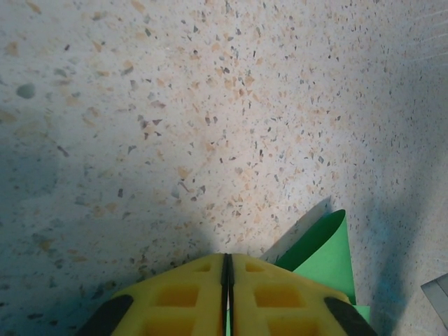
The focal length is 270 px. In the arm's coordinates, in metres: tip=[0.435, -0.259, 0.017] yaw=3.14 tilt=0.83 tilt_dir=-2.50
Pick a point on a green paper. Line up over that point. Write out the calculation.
Green paper: at (319, 257)
Spot straight below the gripper: (218, 263)
Gap right in the image ≈ 0.054 m
Gap up in the image ≈ -0.008 m (measured parallel to the ground, though from here the point appears above the landing spot)
Image right, in the arm's axes = (cos(yaw), sin(yaw)) = (cos(3.14), sin(3.14)) = (-1.000, 0.002)
Image up, in the arm's axes = (-sin(yaw), cos(yaw)) = (-0.002, -1.000)
Move = gap right * image right + gap up * image up = 0.054 * (-1.000, 0.002) + (-0.008) * (-0.002, -1.000) = (-0.054, 0.008) m
New position = tip + move = (0.435, -0.259) + (-0.054, 0.008) = (0.381, -0.251) m
Length of the move = sqrt((-0.054)^2 + 0.008^2) = 0.055 m
Already lined up (within 0.02 m)? 0.055 >= 0.02, so no
